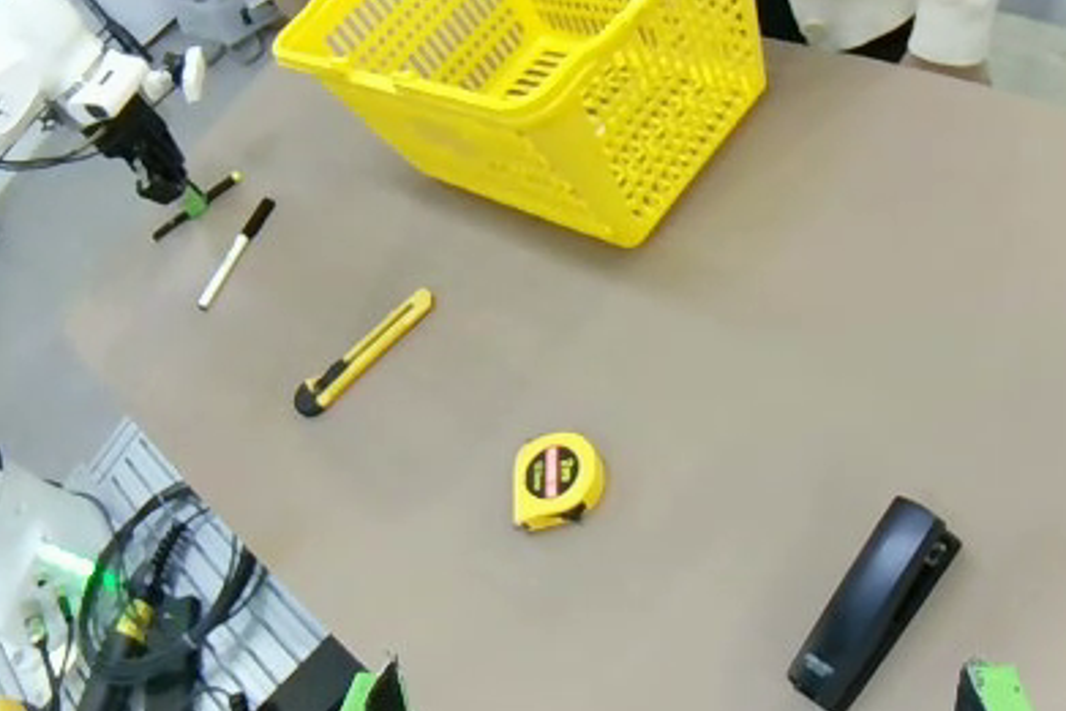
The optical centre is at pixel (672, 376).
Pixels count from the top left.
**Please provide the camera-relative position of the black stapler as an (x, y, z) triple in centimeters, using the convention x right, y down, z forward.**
(12.1, 8.5, 48.9)

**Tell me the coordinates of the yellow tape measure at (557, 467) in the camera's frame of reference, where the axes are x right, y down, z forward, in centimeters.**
(-7.3, 5.5, 63.4)

